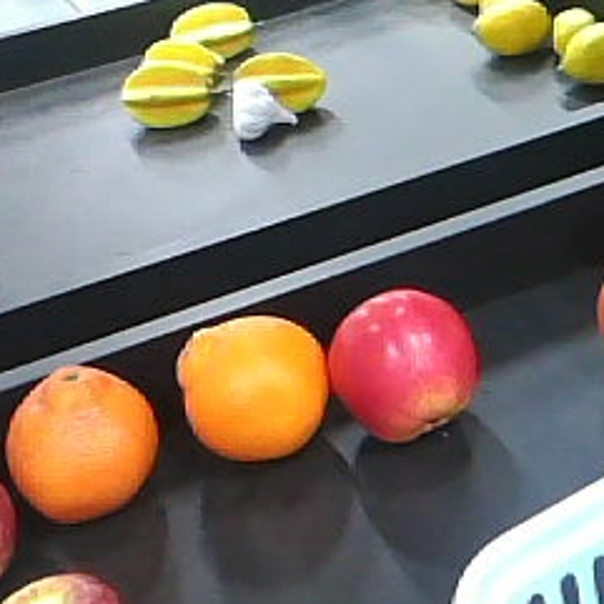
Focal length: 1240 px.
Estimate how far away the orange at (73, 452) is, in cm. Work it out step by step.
True size ≈ 8.8 cm
Edge pixels: (28, 498), (136, 390)
Size in the image = sqrt((136 - 28)^2 + (498 - 390)^2) = 153 px
Depth = focal length * true size / size in the image = 1240 * 8.8 / 153 = 71.3 cm
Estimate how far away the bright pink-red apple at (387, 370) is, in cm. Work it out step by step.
True size ≈ 9.0 cm
Edge pixels: (339, 395), (469, 330)
Size in the image = sqrt((469 - 339)^2 + (395 - 330)^2) = 145 px
Depth = focal length * true size / size in the image = 1240 * 9.0 / 145 = 77.0 cm
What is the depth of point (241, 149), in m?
1.26
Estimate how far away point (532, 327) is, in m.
0.89
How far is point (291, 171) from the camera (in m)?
1.19
